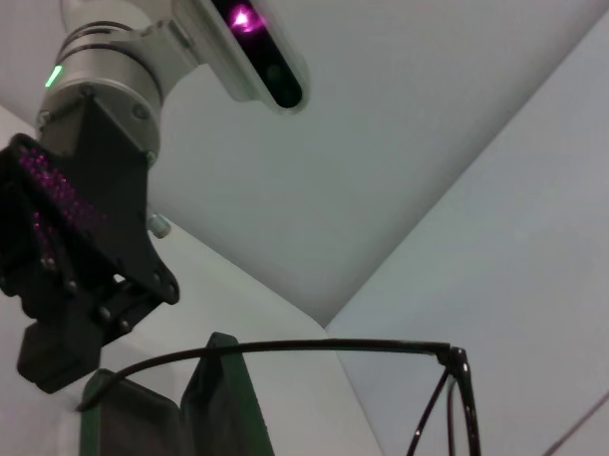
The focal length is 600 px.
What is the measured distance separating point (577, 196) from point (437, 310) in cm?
20.4

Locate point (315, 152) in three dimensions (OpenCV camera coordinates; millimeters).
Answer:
(14, -99, 788)

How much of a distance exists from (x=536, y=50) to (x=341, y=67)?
265 mm

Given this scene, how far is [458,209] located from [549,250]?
0.553 feet

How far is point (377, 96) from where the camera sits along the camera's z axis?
773 millimetres

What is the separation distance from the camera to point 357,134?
791 mm

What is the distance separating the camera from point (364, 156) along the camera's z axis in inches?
31.80

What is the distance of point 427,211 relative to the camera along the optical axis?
866 millimetres

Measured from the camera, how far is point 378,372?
746mm

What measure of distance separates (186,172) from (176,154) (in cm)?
2.6

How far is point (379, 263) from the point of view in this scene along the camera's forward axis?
89.1 centimetres

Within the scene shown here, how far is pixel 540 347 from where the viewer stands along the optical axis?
0.590 metres

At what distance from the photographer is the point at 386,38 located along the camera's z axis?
29.12 inches

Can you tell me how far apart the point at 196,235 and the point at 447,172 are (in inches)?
14.10

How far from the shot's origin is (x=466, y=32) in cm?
76.1

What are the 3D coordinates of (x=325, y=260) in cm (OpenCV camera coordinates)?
(3.0, 4.7, 86.8)

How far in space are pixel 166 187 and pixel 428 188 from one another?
0.361 meters

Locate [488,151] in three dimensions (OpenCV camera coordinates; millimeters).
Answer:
(250, -104, 820)
